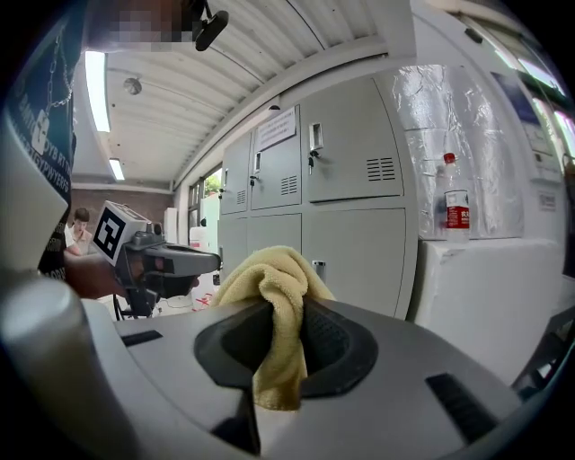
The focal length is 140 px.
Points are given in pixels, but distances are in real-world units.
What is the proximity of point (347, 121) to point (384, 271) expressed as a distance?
0.442 metres

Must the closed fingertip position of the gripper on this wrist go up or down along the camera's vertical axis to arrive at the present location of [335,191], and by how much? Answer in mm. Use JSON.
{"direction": "up", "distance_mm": 157}

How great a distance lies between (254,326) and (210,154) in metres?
2.762

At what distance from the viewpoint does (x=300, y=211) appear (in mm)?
443

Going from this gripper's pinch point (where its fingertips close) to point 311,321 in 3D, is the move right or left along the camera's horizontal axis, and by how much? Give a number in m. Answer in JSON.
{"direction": "right", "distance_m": 0.021}

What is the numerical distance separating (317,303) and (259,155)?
63.7 cm

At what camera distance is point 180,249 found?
0.618ft

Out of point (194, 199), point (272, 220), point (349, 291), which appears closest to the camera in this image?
point (349, 291)

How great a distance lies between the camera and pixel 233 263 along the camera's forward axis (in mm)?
670

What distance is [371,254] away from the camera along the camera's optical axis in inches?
12.45

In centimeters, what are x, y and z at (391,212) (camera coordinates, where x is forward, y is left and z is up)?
(28.8, -24.9, 4.0)

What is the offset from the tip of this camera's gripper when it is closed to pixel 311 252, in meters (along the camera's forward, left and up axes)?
(0.314, -0.075, -0.020)

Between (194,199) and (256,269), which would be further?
(194,199)

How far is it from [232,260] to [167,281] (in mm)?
550

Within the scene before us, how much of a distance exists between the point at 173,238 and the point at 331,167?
14.601ft

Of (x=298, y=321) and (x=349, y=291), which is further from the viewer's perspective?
(x=349, y=291)

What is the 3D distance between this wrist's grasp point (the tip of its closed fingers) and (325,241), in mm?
307

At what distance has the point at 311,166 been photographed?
40.5cm

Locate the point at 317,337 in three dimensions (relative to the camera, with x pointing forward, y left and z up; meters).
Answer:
(0.072, -0.018, -0.069)

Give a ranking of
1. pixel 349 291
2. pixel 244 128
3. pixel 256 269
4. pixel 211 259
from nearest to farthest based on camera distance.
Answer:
pixel 256 269 < pixel 211 259 < pixel 349 291 < pixel 244 128

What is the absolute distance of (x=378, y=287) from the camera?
0.990 ft

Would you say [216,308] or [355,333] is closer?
[355,333]

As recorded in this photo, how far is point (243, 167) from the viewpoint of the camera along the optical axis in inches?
25.28

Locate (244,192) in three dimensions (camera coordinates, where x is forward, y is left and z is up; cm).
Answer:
(62.7, 21.7, 17.4)

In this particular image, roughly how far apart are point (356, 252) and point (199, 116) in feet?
8.223

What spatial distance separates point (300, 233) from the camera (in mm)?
443

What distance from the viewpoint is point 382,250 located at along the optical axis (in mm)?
301
